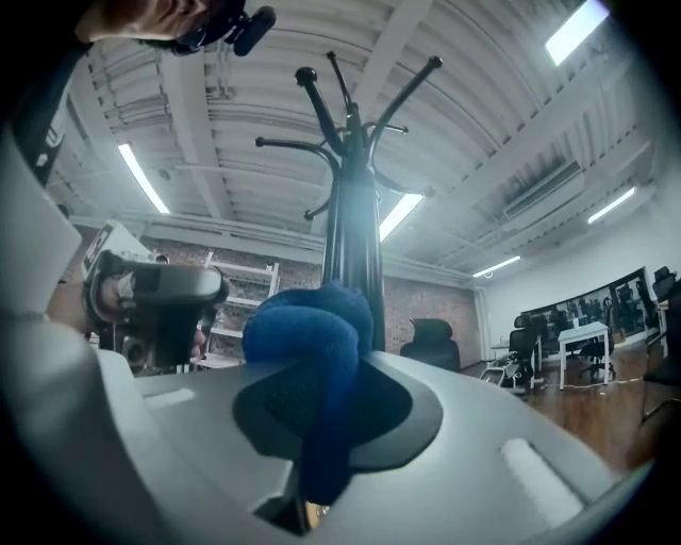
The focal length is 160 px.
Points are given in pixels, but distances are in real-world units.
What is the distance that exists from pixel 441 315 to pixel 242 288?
14.183 feet

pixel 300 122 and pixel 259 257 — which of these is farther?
pixel 259 257

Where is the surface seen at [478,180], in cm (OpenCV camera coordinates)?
(167.2, -110.2, 148.6)

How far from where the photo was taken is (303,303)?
0.324 ft

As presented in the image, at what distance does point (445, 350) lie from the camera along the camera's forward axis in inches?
34.15

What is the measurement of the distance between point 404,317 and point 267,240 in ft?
10.095

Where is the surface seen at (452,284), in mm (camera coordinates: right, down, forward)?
(3158, 433, 4099)

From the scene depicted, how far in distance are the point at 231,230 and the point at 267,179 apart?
3.450ft

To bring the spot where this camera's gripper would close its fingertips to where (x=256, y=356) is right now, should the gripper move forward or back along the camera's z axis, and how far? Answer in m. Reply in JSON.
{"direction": "back", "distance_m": 0.027}

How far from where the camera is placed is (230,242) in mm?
2525

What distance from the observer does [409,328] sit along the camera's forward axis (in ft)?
10.360

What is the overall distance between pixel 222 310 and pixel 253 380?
2.836m

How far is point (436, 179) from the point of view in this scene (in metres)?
1.763

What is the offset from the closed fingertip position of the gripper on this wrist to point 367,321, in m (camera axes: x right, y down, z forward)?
(0.023, -0.019, -0.005)

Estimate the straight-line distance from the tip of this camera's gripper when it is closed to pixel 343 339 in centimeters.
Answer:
2.8

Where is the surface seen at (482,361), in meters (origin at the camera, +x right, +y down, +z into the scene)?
(4.020, 2.639, 3.387)

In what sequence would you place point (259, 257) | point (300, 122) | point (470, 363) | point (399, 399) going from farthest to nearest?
point (470, 363), point (259, 257), point (300, 122), point (399, 399)

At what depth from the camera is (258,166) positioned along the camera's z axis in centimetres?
170.7

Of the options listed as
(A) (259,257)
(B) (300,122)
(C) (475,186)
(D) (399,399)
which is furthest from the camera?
(A) (259,257)

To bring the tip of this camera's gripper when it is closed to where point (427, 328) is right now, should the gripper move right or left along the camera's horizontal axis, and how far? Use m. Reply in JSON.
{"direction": "right", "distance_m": 0.521}

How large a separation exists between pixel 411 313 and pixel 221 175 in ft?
13.796

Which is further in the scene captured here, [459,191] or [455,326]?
[455,326]

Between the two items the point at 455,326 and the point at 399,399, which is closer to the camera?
the point at 399,399

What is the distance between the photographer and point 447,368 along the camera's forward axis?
80.0cm

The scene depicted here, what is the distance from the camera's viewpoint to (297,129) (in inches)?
51.85

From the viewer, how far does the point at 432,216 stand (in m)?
2.254

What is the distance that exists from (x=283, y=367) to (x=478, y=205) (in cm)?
308.3
